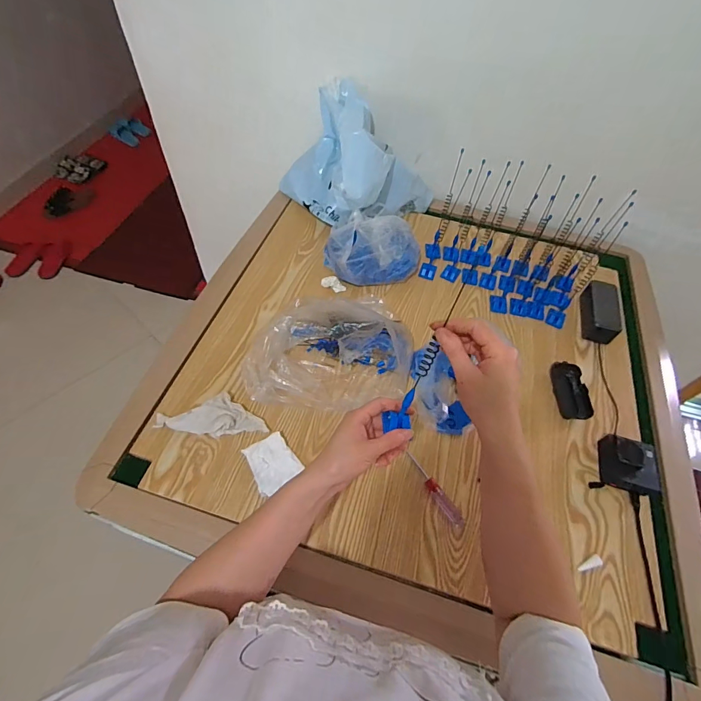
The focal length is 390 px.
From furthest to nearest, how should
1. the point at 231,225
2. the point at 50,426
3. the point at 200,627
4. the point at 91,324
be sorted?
the point at 91,324, the point at 50,426, the point at 231,225, the point at 200,627

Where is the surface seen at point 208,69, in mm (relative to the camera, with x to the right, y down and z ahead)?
(-380, -753, 1045)

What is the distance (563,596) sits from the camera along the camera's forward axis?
1.208ft

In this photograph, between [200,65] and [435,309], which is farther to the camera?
[200,65]

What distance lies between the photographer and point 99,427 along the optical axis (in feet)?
5.804

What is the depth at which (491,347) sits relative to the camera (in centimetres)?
36.3

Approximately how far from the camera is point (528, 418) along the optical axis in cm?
69.2

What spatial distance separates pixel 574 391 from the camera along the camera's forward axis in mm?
710

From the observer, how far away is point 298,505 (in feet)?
1.385

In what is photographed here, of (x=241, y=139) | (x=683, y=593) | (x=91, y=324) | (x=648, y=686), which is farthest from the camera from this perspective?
(x=91, y=324)

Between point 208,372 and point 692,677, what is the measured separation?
32.34 inches

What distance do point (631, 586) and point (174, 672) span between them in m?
0.601

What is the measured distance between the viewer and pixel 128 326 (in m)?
1.884

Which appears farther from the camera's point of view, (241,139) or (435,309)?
(241,139)

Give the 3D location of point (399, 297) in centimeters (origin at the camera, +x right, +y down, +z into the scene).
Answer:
(10.5, -11.2, 82.8)

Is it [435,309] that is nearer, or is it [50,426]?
[435,309]

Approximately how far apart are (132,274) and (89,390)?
63.3cm

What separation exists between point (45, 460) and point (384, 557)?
5.707 ft

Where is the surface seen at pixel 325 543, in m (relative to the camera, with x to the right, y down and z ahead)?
(-0.036, 0.276, 0.556)

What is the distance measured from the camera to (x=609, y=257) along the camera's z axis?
97.8 centimetres

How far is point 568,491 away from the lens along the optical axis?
0.623 metres

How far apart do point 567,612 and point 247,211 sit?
1.311 m

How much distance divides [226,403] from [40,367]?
1536mm
